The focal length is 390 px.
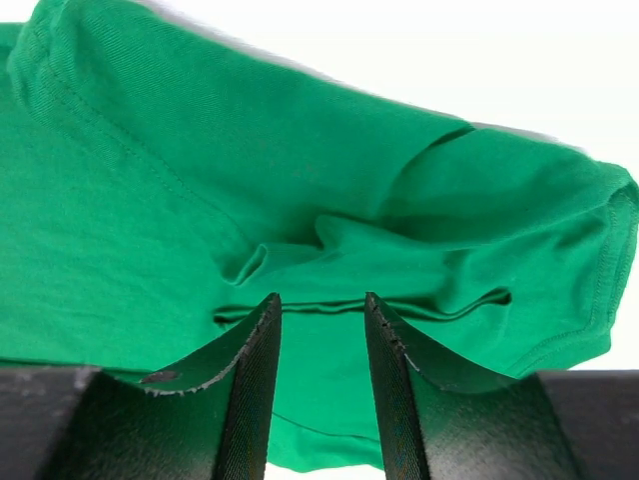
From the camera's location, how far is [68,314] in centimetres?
22.3

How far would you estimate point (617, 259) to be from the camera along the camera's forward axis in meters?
0.179

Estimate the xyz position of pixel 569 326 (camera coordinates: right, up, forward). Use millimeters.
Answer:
(129, -43, 207)

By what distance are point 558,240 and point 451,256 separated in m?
0.048

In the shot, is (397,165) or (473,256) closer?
(397,165)

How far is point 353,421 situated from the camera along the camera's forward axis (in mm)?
268

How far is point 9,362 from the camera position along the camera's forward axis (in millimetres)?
251

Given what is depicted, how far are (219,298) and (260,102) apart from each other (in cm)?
10.9

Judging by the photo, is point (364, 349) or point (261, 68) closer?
point (261, 68)

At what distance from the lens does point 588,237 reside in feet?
0.570

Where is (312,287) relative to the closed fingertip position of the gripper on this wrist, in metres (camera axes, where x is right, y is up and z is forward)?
(-0.007, -0.003, 0.051)

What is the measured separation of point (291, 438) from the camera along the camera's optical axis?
290mm

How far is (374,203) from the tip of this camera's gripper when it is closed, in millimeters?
43

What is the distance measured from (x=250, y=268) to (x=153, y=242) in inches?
1.88

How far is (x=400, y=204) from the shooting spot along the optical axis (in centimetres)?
16.5

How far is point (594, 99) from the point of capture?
0.145 meters

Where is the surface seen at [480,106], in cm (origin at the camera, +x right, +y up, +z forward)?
(5.8, 5.3, 14.8)

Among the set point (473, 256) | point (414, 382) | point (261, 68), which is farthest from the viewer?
point (473, 256)

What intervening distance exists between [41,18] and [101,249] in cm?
10.1

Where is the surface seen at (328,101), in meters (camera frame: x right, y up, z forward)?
(0.000, 0.052, 0.141)

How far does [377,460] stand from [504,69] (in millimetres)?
299

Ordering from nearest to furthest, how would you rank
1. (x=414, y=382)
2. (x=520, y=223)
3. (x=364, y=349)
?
(x=414, y=382)
(x=520, y=223)
(x=364, y=349)

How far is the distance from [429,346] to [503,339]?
0.145 meters

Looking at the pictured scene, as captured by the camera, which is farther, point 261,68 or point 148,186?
point 148,186

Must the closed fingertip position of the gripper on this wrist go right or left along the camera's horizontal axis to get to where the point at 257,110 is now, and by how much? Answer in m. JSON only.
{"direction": "left", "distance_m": 0.024}

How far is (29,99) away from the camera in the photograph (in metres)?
0.147

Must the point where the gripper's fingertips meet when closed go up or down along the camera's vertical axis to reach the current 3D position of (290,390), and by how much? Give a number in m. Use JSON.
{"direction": "down", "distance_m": 0.073}
